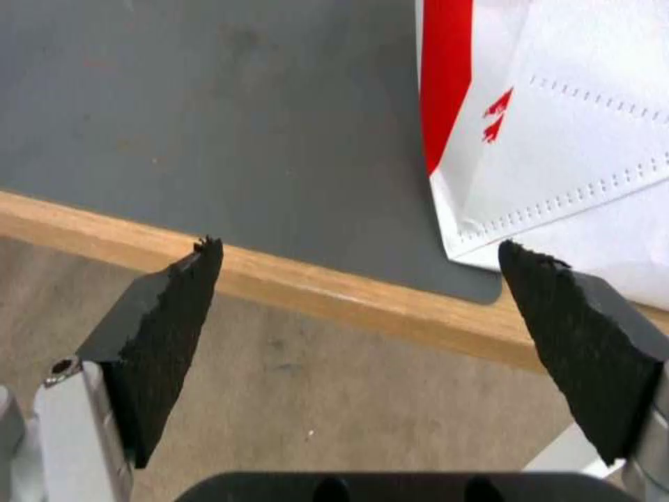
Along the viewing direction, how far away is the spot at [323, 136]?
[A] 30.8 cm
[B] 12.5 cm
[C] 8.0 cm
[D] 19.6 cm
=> A
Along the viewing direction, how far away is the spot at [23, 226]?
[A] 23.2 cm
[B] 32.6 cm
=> A
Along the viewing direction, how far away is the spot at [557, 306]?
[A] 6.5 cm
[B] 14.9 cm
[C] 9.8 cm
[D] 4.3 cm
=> C
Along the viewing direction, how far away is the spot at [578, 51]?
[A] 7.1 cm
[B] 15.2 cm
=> B
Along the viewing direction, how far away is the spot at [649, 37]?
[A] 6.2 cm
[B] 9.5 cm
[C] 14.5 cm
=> C
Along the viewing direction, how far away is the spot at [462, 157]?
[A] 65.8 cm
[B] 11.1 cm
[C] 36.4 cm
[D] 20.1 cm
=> D
